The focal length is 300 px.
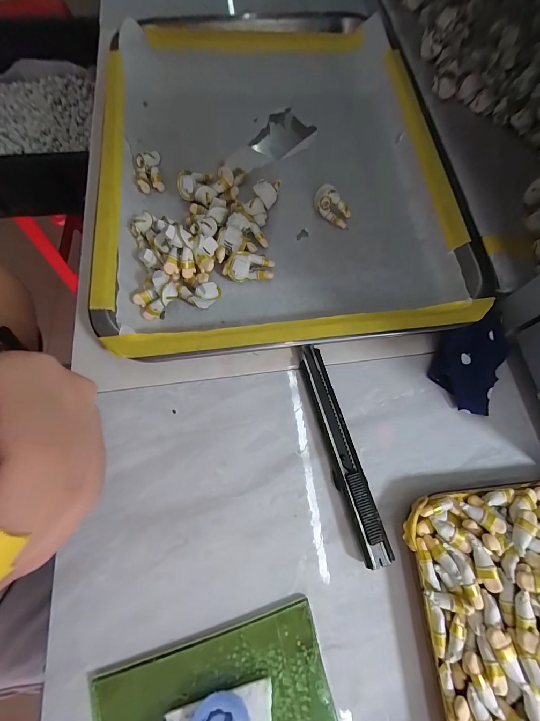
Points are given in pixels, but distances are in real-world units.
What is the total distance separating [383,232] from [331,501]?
20.2 centimetres

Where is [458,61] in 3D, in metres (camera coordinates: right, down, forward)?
(0.163, -0.258, 0.260)

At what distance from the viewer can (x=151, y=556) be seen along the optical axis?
0.16 m

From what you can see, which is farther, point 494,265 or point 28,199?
point 28,199

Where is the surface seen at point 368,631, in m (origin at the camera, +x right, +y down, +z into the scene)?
(0.050, 0.137, 0.150)

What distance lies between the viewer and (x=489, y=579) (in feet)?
0.47

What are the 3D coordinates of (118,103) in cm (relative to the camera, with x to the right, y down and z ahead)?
(-11.7, -19.8, 23.5)

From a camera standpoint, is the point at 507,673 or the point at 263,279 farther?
the point at 263,279

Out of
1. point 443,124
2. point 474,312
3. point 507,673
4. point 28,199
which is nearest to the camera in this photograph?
point 507,673

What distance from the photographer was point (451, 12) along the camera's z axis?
275 millimetres

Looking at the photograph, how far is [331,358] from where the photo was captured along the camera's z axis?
197 mm

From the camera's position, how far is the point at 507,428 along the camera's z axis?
0.609ft

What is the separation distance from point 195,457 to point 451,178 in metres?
0.28

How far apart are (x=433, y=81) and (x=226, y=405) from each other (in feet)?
1.05

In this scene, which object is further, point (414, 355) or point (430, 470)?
point (414, 355)

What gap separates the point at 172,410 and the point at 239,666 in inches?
5.13

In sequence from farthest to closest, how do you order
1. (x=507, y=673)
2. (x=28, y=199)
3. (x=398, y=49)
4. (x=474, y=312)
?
(x=28, y=199)
(x=398, y=49)
(x=474, y=312)
(x=507, y=673)

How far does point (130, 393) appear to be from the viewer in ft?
0.61

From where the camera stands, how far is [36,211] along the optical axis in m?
0.55

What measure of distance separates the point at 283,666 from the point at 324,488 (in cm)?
8.2

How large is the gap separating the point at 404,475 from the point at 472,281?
135mm

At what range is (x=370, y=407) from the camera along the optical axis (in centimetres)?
18.8

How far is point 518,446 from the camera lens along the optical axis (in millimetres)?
183
